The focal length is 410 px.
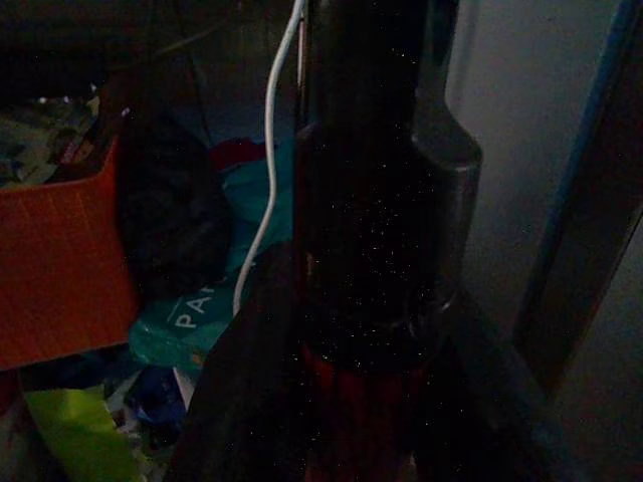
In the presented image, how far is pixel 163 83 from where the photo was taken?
2.152 feet

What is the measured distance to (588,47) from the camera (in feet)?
0.883

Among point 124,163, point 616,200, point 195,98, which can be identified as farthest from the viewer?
point 195,98

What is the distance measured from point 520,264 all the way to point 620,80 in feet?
0.537

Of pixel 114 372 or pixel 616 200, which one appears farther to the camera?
pixel 114 372

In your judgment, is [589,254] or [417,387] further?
[589,254]

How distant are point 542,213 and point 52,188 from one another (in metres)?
0.397

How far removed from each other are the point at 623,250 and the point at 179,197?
38.6 centimetres

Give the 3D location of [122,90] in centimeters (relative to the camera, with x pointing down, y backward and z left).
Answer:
(-17.7, -47.6, 23.6)

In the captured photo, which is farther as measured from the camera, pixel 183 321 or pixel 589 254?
pixel 183 321

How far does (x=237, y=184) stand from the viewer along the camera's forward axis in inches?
21.55

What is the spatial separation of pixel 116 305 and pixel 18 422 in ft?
0.893

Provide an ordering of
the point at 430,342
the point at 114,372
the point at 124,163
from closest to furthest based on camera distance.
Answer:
the point at 430,342
the point at 124,163
the point at 114,372

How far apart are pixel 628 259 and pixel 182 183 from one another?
39.9 centimetres

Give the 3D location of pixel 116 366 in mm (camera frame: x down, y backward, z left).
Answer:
(163, -531, 271)

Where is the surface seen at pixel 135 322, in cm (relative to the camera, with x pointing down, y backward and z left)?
(8.8, -43.6, 20.1)

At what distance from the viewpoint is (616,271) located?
28.9 cm

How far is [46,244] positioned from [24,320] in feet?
0.316

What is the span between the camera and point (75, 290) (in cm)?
39.1

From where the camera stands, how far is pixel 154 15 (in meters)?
0.604

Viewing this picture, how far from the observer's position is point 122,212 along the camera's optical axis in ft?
1.283

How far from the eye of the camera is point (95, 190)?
0.345 meters

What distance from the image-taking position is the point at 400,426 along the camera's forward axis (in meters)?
0.067
